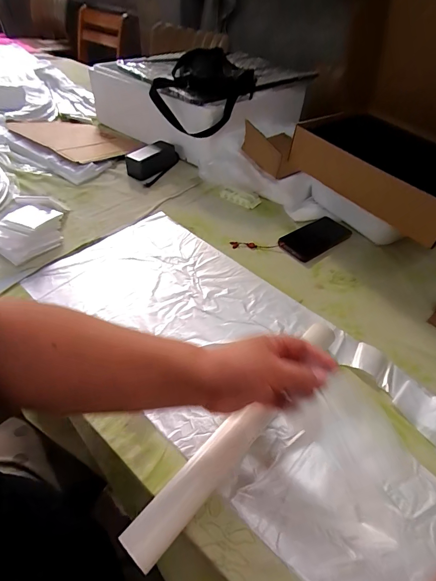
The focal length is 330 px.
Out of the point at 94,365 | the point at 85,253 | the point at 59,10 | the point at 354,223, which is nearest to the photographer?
the point at 94,365

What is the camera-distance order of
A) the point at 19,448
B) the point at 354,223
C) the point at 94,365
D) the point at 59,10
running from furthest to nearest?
the point at 59,10 > the point at 354,223 > the point at 19,448 > the point at 94,365

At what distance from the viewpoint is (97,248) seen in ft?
2.09

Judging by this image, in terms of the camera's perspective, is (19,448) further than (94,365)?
Yes

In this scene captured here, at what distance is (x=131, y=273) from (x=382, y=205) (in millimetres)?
449

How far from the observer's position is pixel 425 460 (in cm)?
40.6

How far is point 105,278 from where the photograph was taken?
0.59 meters

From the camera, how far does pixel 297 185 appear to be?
0.81 meters

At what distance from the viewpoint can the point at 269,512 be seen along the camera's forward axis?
35.6cm

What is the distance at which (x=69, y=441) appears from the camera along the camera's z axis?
493 mm

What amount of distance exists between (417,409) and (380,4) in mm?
702

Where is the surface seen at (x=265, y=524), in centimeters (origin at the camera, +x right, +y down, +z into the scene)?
(4.9, 24.4, 34.8)

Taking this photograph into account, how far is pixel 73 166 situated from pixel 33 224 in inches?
11.62

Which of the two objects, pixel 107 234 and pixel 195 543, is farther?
pixel 107 234

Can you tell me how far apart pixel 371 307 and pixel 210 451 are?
38.1 cm

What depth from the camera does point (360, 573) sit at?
325 mm

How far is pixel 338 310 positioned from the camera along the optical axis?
57.6 centimetres

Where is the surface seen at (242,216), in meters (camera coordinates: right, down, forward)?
(0.055, -0.165, 0.744)

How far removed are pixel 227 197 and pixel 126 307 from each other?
389 millimetres

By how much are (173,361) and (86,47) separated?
2567mm

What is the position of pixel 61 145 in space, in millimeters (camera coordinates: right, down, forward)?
(-399, -371, 851)

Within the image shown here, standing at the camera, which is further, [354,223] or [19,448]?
[354,223]

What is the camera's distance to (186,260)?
2.088ft
